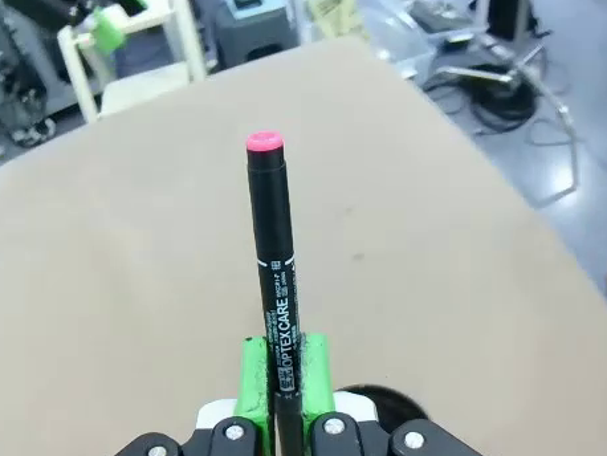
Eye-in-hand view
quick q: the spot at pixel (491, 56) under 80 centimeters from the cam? No.
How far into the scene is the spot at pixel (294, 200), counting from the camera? 49.0 centimeters.
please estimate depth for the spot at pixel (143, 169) 54.9 centimeters.
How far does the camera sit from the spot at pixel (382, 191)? 48.6 centimeters.
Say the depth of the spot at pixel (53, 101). 198.1 centimeters.
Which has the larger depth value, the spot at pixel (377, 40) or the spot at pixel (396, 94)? The spot at pixel (377, 40).
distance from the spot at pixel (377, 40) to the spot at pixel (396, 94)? 162.4 centimeters.
